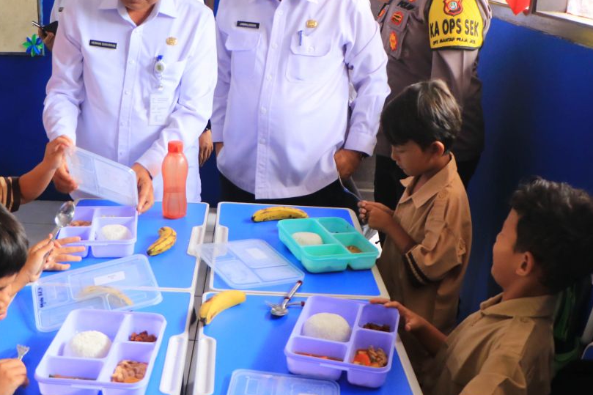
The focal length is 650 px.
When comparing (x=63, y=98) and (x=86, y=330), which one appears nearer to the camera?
(x=86, y=330)

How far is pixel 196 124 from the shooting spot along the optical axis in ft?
7.68

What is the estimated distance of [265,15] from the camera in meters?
2.51

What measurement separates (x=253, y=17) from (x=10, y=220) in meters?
1.45

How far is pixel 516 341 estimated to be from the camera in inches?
55.2

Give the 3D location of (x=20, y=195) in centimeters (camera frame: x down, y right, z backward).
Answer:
(-1, -88, -204)

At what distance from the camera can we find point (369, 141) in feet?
8.26

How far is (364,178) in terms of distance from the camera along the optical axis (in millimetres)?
4569

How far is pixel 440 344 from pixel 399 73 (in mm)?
1579

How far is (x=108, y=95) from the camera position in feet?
7.48

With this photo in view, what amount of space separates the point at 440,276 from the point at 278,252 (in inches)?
17.9

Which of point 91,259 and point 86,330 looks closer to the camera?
point 86,330

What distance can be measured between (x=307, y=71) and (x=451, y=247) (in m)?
0.98

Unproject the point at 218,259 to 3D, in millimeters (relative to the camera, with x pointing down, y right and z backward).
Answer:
(172, -220, -1826)

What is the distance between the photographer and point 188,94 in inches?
92.9

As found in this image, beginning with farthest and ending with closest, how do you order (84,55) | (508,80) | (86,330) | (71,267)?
(508,80) > (84,55) > (71,267) > (86,330)

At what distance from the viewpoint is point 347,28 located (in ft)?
8.15

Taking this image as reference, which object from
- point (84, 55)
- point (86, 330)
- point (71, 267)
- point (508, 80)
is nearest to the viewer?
point (86, 330)

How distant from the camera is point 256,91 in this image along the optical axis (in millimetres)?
2516

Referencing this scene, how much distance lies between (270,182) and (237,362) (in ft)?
4.14

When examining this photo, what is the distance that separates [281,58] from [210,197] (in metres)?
2.30

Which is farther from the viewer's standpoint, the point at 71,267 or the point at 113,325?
the point at 71,267

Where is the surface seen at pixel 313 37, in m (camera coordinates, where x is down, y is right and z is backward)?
(-0.61, 0.06, -2.47)
